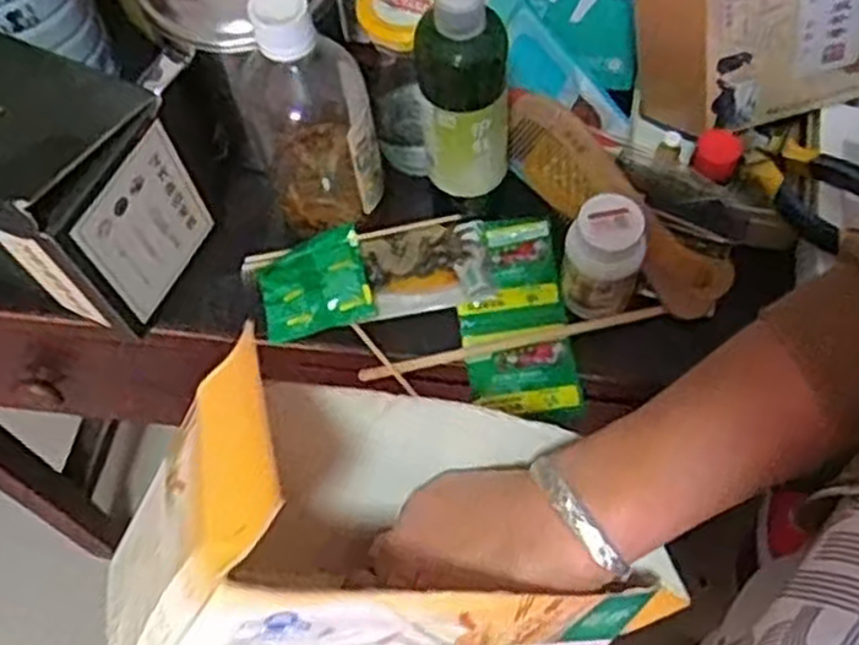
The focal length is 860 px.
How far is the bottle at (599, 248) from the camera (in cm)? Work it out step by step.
Endpoints: (618, 193), (586, 320)
True size ≈ 8.2 cm
Size in the image = √((618 − 586)² + (320 − 193)²) = 131 px
Distance from the camera = focal length × true size ÷ size in the image = 860 × 8.2 ÷ 131 = 53.8 cm
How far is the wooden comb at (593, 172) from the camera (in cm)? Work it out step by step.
Endpoints: (508, 103), (720, 303)
True size ≈ 19.5 cm
Size in the image = √((720 − 508)² + (303 − 103)²) = 291 px
Distance from the camera = focal length × true size ÷ size in the image = 860 × 19.5 ÷ 291 = 57.6 cm
